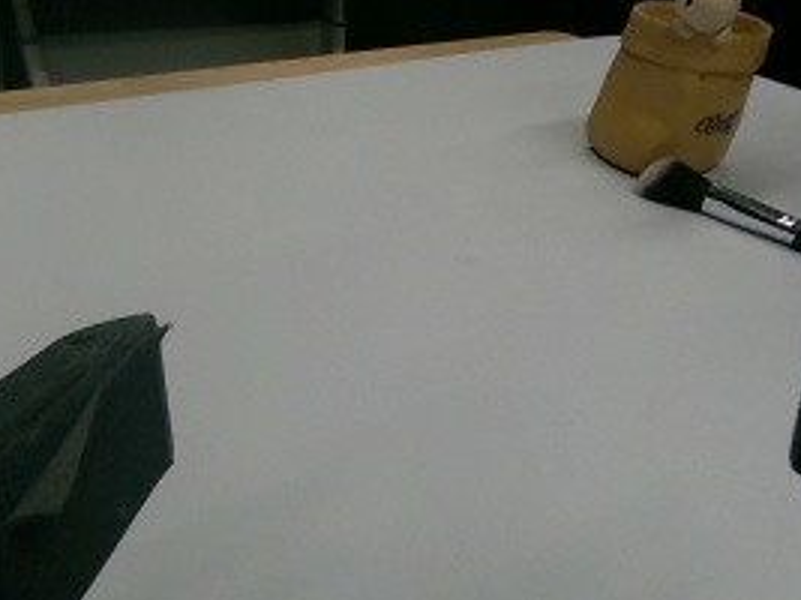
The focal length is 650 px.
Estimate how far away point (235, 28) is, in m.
1.74
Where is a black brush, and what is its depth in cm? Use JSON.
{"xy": [673, 181], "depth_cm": 33.1}
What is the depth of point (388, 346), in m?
0.23
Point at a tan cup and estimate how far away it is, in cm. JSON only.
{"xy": [667, 109], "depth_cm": 33.8}
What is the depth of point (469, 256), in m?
0.28
